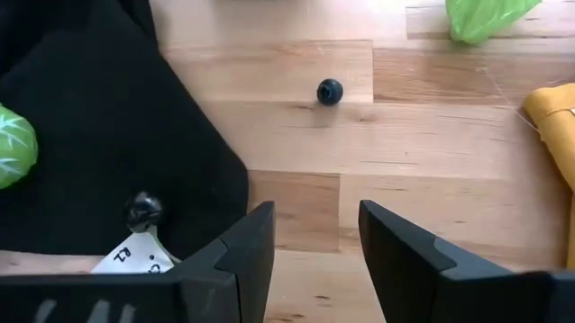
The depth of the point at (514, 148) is 159 millimeters.
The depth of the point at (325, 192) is 165 millimeters.
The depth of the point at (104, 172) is 174 millimeters.
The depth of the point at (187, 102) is 174 millimeters.
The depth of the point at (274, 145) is 175 millimeters.
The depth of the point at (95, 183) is 174 millimeters.
